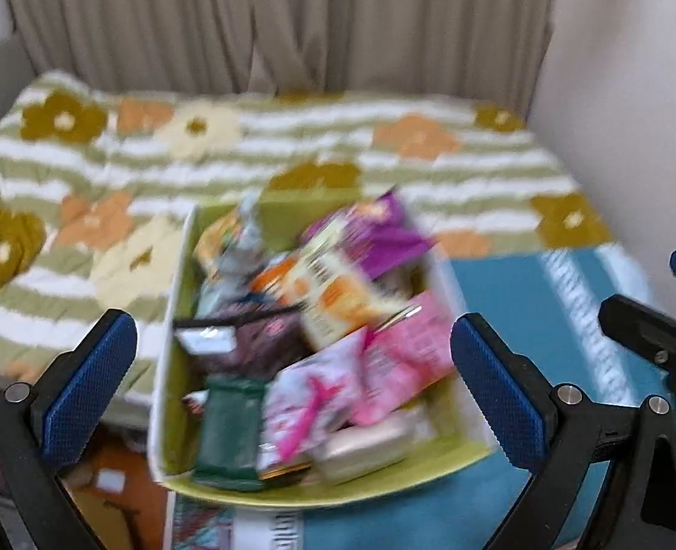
If I drew a straight line from point x=376, y=288 to point x=413, y=187, how long would it be?
[A] 100.0 cm
[B] 71.3 cm
[B] 71.3 cm
Depth check: which is nearer the camera, point x=597, y=378 or point x=302, y=86?
[A] point x=597, y=378
[B] point x=302, y=86
[A] point x=597, y=378
If you measured straight from point x=302, y=86 to point x=597, y=378 with a ruler, what would you get?
[A] 138.1 cm
[B] 262.6 cm
[A] 138.1 cm
